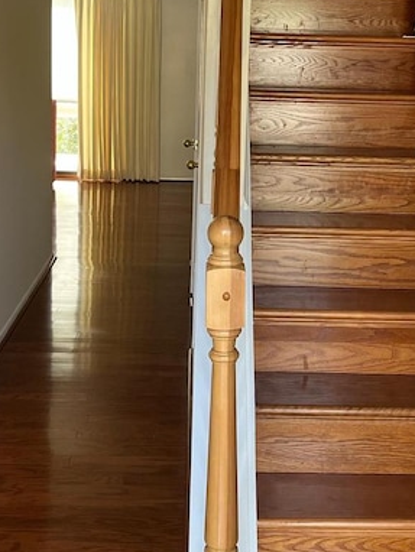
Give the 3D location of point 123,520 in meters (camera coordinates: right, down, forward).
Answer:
(-0.26, 0.76, 2.78)

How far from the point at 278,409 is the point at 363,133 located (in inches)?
46.6

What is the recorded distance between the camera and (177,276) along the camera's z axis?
5.62 metres

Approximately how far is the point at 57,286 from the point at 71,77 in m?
4.50

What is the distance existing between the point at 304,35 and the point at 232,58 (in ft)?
3.82

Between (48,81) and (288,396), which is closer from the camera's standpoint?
(288,396)

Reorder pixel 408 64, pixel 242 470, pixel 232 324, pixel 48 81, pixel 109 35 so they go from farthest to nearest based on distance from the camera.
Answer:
pixel 109 35 > pixel 48 81 > pixel 408 64 > pixel 242 470 > pixel 232 324

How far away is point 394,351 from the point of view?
8.05 ft

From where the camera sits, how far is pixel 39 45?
483cm

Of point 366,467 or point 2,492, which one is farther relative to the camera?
point 2,492

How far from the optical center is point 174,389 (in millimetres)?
3810

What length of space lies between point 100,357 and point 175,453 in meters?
1.04

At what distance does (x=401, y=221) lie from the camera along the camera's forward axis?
8.95 ft

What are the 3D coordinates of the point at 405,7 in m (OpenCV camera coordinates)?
(0.75, -1.02, 3.17)

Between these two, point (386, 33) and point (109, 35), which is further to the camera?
point (109, 35)

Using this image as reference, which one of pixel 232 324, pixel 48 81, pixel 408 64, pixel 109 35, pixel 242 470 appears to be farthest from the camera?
pixel 109 35

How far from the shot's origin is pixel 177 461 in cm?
317

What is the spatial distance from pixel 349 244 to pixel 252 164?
0.43 meters

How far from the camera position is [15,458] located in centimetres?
316

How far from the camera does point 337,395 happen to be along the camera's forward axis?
2.33m

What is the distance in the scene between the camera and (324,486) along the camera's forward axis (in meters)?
2.25

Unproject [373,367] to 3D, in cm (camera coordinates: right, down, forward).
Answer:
(48, 26, 246)

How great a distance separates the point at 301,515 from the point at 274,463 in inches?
8.2
